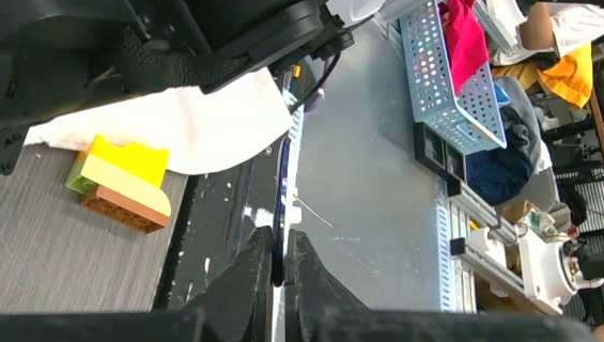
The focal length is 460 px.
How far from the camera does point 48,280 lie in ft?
1.07

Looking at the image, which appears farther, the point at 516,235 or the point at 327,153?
the point at 516,235

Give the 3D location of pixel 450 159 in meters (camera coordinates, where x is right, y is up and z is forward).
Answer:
(0.280, 0.021, 0.885)

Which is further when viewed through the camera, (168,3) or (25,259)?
(25,259)

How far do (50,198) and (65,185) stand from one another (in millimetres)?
15

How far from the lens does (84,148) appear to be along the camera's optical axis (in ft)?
1.19

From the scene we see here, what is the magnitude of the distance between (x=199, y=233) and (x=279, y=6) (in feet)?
1.00

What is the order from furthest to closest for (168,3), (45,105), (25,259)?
(25,259) → (168,3) → (45,105)

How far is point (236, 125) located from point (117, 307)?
0.21 metres

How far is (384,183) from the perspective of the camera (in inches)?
27.93

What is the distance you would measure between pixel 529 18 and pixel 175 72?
1.56 metres

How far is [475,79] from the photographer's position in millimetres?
996

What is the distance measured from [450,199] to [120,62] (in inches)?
30.65

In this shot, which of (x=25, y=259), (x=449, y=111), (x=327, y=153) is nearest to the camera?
(x=25, y=259)

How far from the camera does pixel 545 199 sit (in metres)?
1.45

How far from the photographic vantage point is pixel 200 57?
0.18m

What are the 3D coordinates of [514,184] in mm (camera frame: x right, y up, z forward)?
(627, -40, 1385)

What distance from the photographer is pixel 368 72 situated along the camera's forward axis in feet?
2.54

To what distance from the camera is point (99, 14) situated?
131mm

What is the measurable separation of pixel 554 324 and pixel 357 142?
0.66 meters

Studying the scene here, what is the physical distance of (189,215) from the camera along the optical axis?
0.43 meters

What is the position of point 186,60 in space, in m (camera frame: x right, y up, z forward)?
(-0.046, 0.044, 0.184)

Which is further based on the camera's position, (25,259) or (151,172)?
(151,172)
